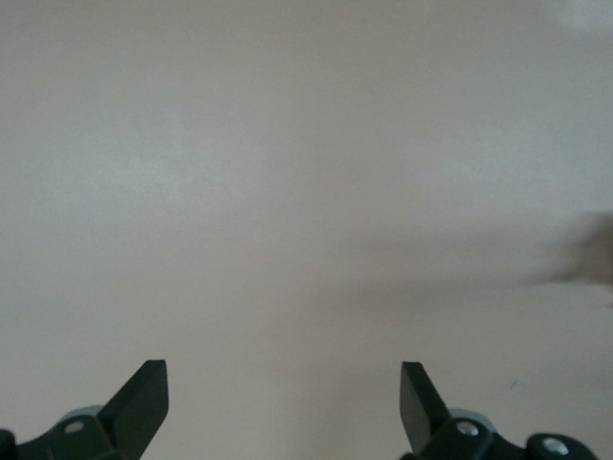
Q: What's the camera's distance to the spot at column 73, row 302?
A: roughly 613 mm
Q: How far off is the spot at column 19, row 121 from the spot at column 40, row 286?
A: roughly 251 mm
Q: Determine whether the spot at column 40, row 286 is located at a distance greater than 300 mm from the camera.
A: yes
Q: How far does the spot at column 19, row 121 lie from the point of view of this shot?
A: roughly 589 mm
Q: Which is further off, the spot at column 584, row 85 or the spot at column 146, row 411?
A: the spot at column 584, row 85
